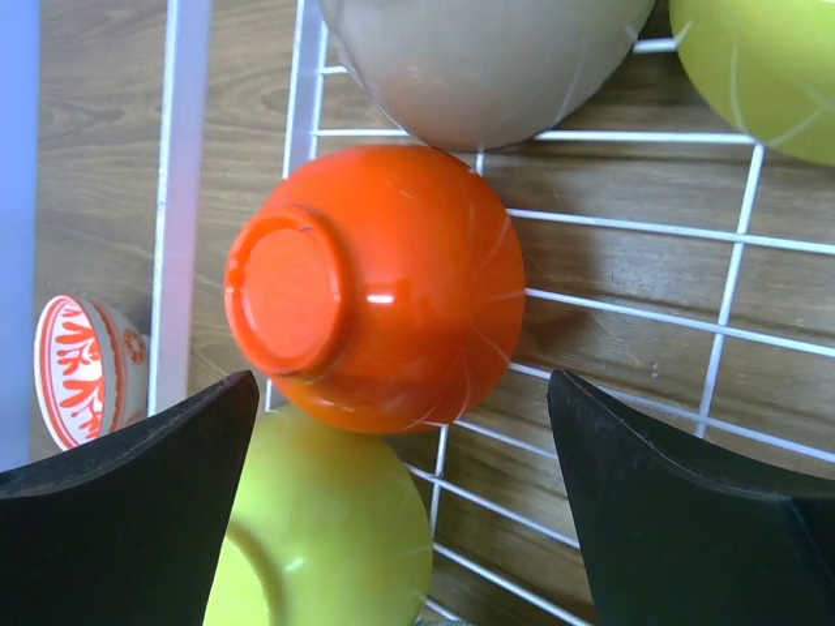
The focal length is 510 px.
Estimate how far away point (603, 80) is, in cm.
15.3
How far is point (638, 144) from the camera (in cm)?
19.3
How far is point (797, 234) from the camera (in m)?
0.17
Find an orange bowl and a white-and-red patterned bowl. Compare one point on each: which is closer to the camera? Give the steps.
Orange bowl: at (375, 274), depth: about 14.6 cm
White-and-red patterned bowl: at (73, 357), depth: about 40.0 cm
Comparison: 14.6 < 40.0
Closer: orange bowl
